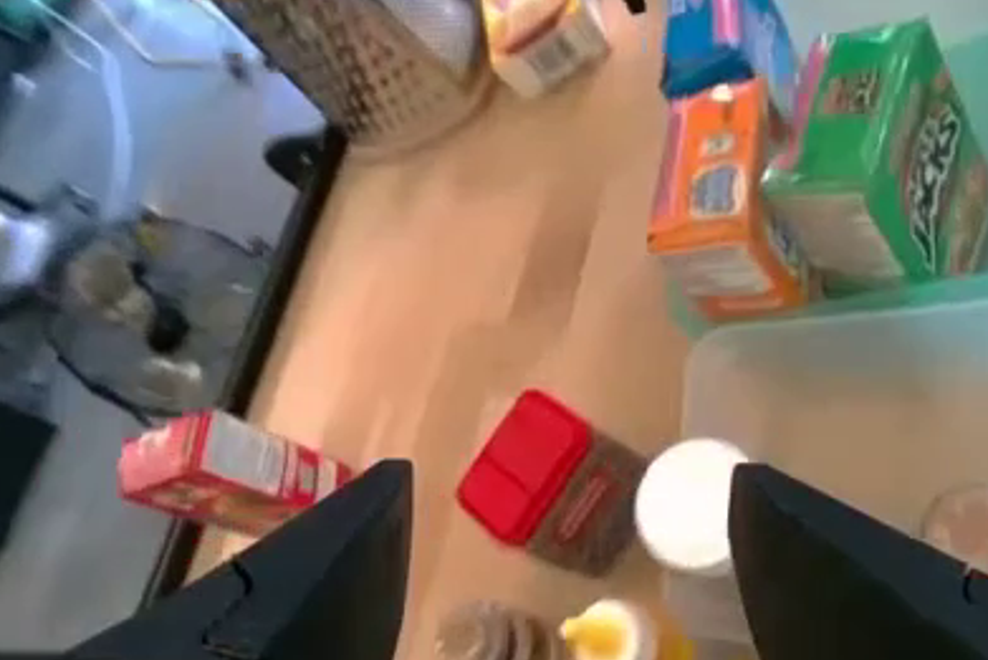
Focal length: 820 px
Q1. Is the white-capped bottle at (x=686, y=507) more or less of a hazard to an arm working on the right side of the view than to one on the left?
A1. more

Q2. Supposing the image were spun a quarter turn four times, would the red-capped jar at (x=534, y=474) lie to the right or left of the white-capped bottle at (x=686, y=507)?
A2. left

